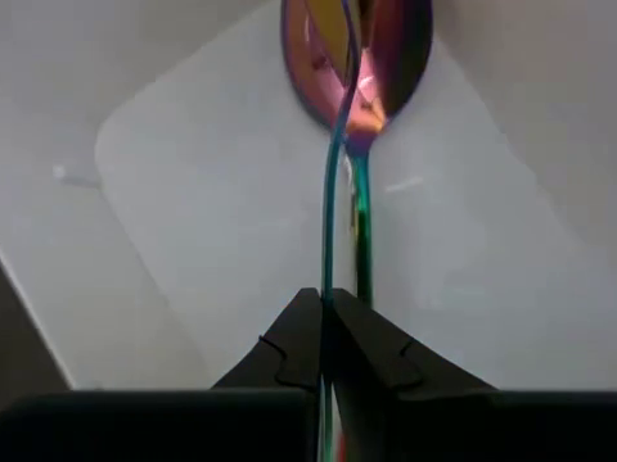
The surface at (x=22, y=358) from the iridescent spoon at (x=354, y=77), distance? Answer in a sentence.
My estimate is 154 mm.

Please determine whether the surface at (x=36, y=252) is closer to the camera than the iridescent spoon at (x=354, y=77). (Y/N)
N

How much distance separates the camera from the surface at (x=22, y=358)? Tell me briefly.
146 mm.

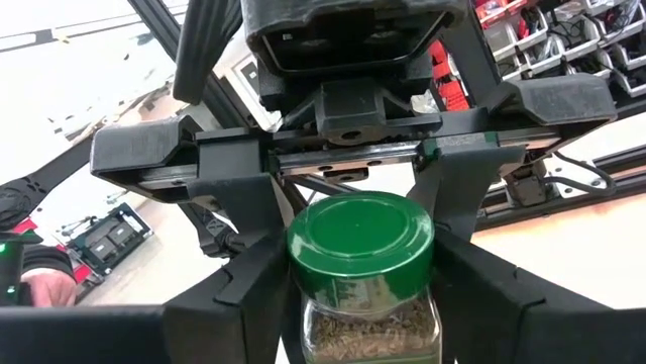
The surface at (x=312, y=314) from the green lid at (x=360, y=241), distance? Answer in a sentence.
My estimate is 26 mm.

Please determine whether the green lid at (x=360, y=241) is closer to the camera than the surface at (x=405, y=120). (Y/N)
Y

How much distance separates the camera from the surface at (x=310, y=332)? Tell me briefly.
94 mm.

